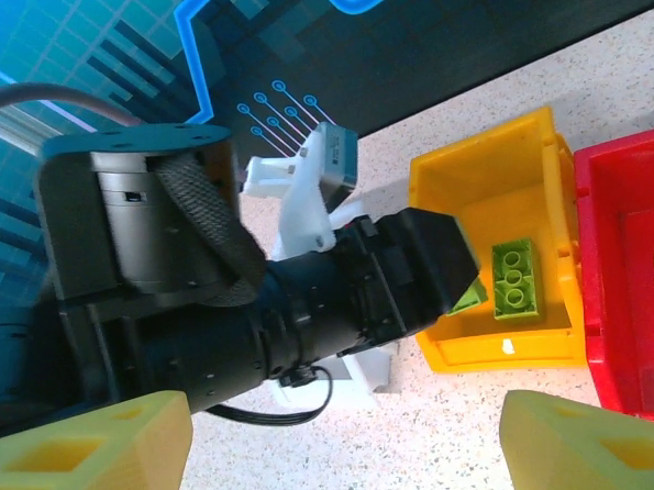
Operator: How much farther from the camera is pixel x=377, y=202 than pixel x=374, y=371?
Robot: About 14.1 cm
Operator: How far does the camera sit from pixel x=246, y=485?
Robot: About 45.2 cm
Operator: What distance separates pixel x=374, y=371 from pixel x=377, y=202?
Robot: About 21.4 cm
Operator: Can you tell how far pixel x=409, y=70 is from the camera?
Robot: About 49.0 cm
